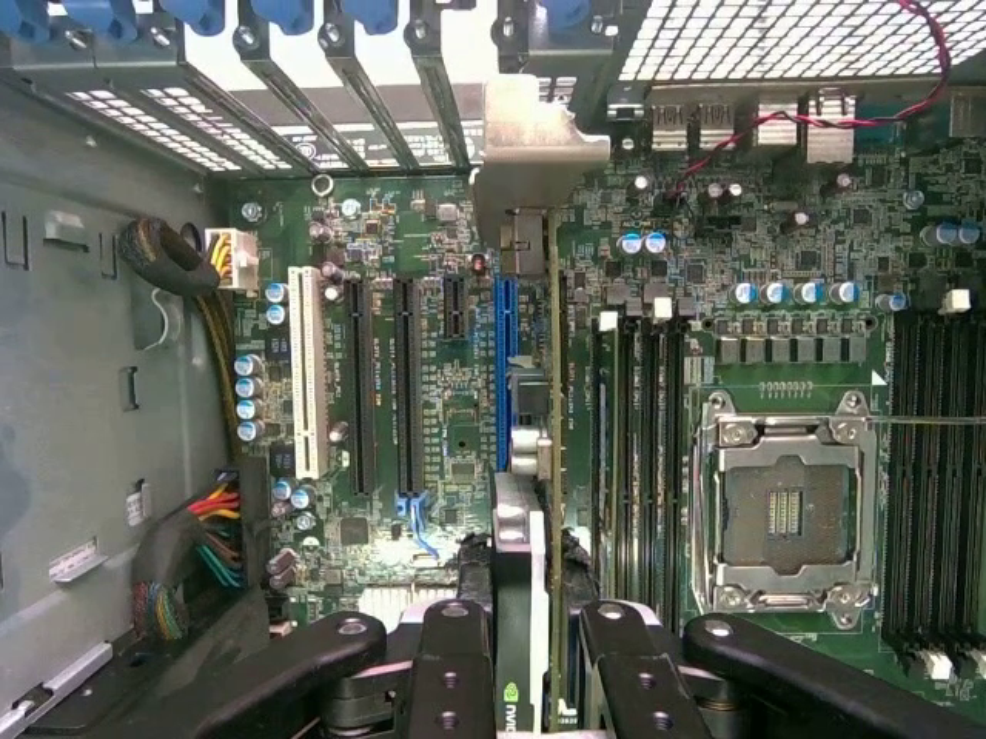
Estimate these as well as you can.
> Would the CPU socket mostly fit inside a crop of the image's left half?
no
> Does dragging the CPU socket leftward take it away from the middle of the image?
no
